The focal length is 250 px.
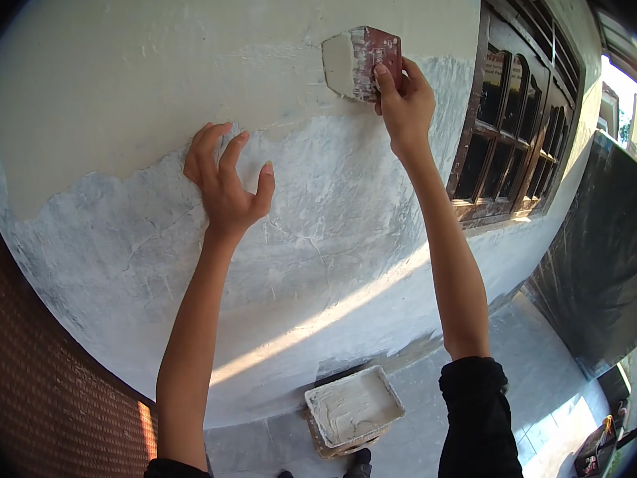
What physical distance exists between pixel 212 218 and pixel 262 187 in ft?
0.274

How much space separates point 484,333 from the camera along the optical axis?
0.221 meters

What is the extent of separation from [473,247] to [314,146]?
638 millimetres

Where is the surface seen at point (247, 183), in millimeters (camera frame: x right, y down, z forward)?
(-95, -75, 313)

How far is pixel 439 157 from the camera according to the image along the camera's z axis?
41.2cm

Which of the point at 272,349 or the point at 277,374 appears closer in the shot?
the point at 272,349

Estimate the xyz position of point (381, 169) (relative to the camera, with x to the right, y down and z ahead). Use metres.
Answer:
(0.104, -0.114, 0.382)

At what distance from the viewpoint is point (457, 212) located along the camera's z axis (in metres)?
0.589

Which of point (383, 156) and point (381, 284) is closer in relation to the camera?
point (383, 156)

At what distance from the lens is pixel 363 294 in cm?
59.1

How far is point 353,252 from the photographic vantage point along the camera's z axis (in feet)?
1.567

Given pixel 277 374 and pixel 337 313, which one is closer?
pixel 337 313

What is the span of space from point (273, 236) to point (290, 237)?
0.028 m

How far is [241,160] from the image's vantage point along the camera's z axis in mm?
292

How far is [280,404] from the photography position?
104.9 cm

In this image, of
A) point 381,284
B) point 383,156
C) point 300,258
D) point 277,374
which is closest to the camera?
point 383,156

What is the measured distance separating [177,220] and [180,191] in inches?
1.74

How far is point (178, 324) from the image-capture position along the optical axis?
0.802ft

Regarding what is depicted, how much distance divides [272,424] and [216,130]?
148.0cm

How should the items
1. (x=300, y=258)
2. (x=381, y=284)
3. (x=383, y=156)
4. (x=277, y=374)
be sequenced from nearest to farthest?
(x=383, y=156)
(x=300, y=258)
(x=381, y=284)
(x=277, y=374)

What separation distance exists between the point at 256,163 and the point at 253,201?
0.062 meters

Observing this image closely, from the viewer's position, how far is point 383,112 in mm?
240

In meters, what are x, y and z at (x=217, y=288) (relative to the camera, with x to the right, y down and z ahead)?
(-0.123, 0.059, 0.275)
